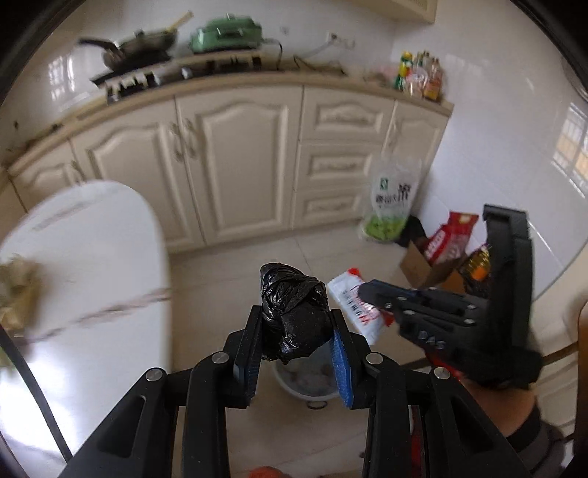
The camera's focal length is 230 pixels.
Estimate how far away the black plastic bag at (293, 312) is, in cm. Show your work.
Real span ≈ 3.4 cm
Endpoints: (262, 313), (329, 311)
Span in pixels = √((329 − 262)² + (313 − 311)²) = 67 px
Distance from the camera = focal length × real span ÷ span in pixels = 230 × 3.4 ÷ 67 = 11.7 cm
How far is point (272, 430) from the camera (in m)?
0.613
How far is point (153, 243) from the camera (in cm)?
22.4
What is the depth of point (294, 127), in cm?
69.8
